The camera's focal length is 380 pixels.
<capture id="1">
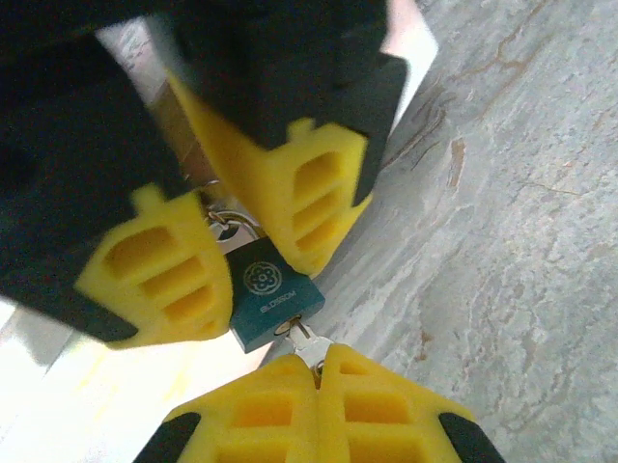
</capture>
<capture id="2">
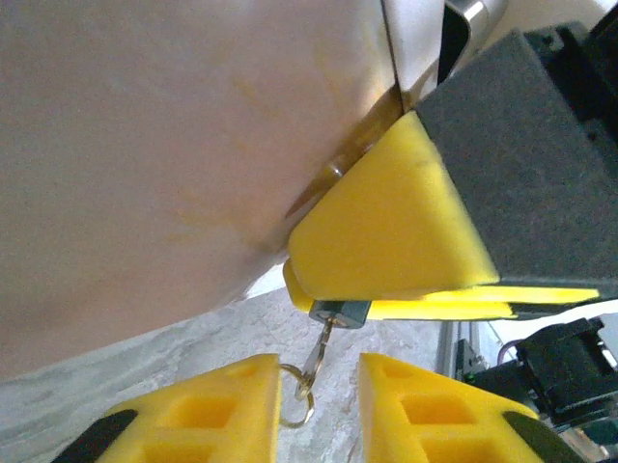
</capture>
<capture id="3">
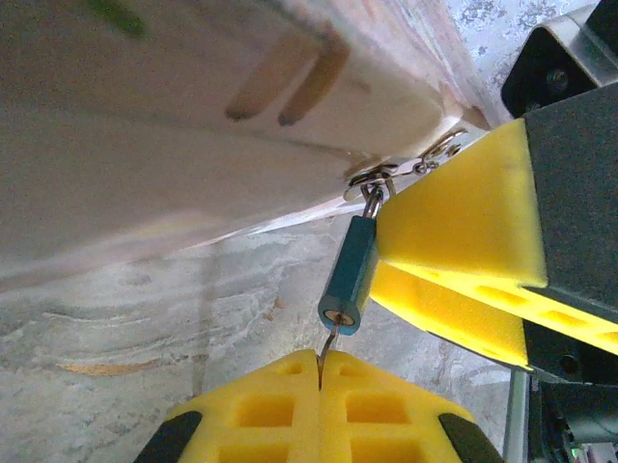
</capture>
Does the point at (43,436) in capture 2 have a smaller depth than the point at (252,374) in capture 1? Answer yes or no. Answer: no
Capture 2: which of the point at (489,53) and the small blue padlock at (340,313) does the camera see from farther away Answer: the small blue padlock at (340,313)
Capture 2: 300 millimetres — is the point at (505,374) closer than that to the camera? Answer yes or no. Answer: no
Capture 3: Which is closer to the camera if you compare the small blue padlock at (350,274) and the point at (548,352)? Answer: the small blue padlock at (350,274)
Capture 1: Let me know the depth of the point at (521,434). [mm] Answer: 117 millimetres
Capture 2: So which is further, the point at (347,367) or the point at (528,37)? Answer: the point at (347,367)
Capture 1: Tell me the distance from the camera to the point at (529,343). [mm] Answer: 125 millimetres
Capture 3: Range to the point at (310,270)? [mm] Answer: 166 millimetres
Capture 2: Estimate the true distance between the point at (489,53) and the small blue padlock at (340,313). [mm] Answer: 56 millimetres
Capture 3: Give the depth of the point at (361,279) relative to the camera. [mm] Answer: 92 millimetres
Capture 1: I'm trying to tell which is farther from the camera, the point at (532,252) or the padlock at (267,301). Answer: the point at (532,252)
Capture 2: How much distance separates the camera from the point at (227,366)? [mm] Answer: 82 millimetres
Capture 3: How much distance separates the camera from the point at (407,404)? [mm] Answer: 66 millimetres
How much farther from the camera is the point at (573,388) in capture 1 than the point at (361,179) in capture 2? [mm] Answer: 50 millimetres
